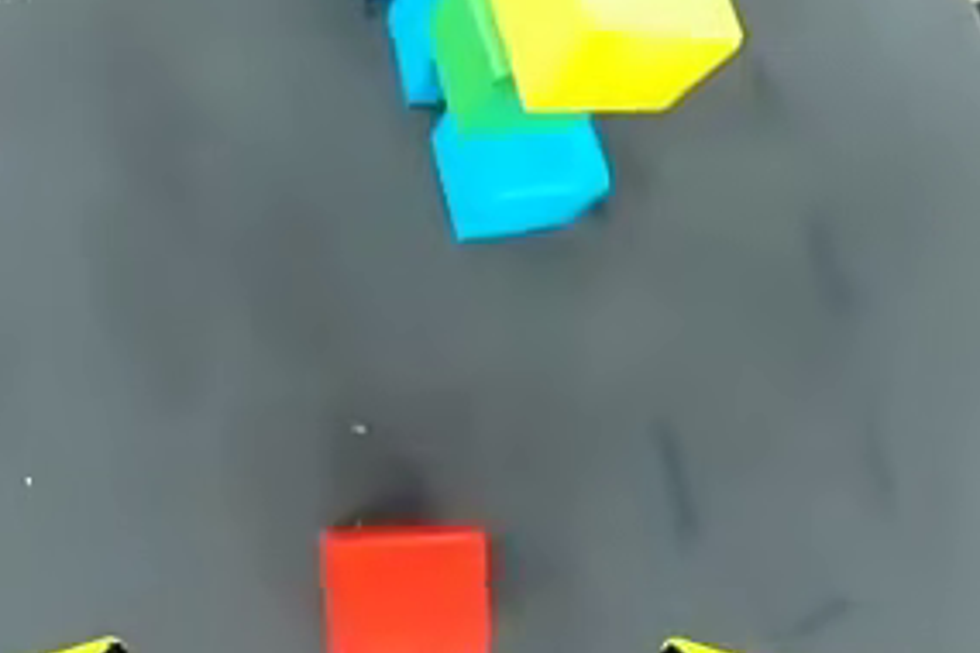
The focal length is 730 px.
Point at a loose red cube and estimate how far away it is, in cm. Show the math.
Pixel: (404, 610)
Edge pixels: (324, 608), (490, 608)
Size in pixels = 490 - 324 = 166 px
Real size: about 3.3 cm
Distance = focal length * real size / size in pixels = 730 * 3.3 / 166 = 14.5 cm
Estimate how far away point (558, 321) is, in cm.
18.4
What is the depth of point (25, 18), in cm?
16.0
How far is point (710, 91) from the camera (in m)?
0.205
